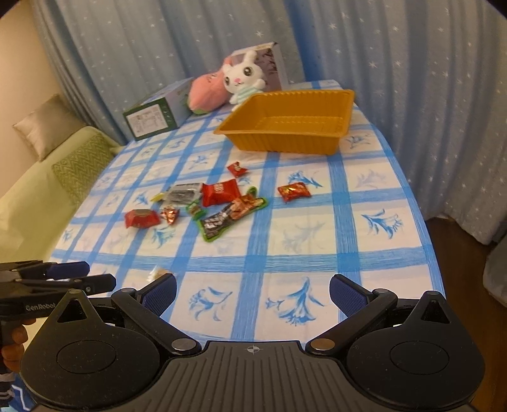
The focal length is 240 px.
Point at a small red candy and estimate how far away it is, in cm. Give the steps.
Position in the image: (224, 192)
Edge pixels: (202, 196), (238, 189)
Apparent span = √((238 - 202)² + (196 - 189)²) = 37 px
Actual span ≈ 6.3 cm
Distance from the camera = focal length · actual span / apparent span = 240 · 6.3 / 37 = 40.9 cm
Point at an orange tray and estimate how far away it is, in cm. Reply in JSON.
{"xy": [298, 120], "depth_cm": 54.2}
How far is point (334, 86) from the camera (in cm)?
69.4
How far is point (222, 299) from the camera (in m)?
0.285
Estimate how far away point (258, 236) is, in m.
0.341
